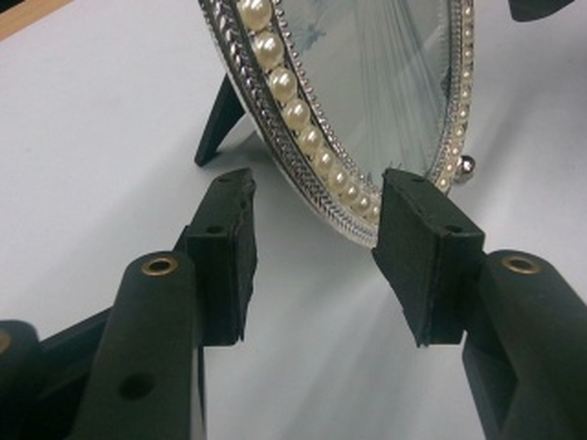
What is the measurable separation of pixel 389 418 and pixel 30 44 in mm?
348

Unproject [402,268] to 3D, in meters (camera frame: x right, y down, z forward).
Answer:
(0.025, 0.011, 0.091)

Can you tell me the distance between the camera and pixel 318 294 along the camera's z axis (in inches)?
6.23

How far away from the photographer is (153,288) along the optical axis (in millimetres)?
68

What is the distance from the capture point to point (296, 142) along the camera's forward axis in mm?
97

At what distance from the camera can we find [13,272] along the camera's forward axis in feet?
0.57

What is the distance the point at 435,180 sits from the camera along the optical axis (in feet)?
0.52

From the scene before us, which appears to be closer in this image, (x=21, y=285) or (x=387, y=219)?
(x=387, y=219)

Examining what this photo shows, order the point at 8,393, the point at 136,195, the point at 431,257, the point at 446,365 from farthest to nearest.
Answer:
the point at 136,195, the point at 446,365, the point at 431,257, the point at 8,393

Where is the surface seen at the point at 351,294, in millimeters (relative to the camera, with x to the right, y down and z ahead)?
(23, 29, 157)

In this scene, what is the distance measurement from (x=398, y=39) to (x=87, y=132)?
0.597 feet

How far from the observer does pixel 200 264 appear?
0.08m

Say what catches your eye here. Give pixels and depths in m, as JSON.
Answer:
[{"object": "back stand", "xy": [219, 125], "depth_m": 0.190}]

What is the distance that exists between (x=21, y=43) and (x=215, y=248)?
12.85 inches

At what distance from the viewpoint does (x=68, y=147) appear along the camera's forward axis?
0.22m

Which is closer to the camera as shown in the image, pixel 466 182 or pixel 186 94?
pixel 466 182

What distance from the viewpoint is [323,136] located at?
9.6cm
